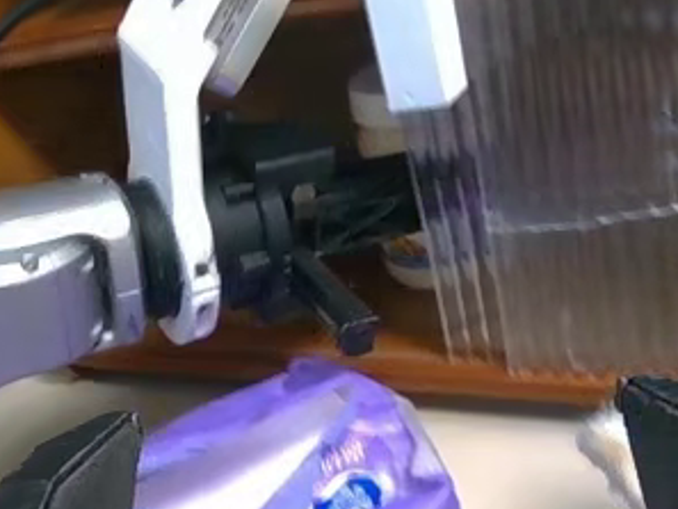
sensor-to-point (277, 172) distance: 30 centimetres
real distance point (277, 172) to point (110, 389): 17 centimetres
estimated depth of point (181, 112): 27 centimetres
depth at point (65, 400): 41 centimetres
